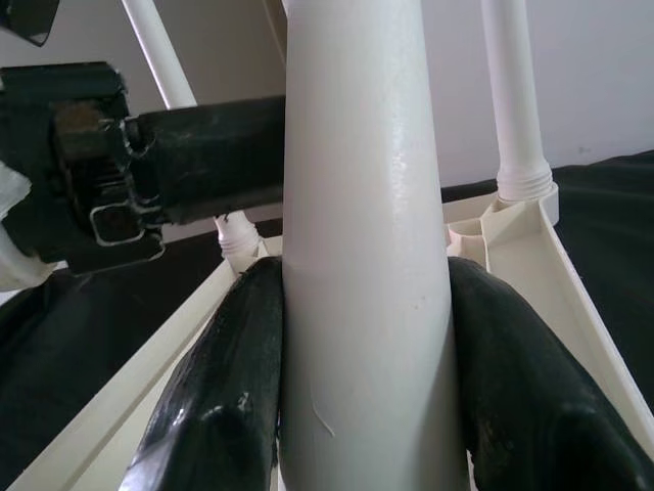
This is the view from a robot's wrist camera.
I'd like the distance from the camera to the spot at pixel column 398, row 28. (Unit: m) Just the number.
0.082
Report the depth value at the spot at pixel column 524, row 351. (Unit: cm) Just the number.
6.0
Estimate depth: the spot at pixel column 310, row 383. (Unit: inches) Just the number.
2.8
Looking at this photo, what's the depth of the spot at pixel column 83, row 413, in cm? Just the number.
29.1
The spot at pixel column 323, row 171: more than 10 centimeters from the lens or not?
No
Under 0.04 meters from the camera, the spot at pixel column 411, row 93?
No
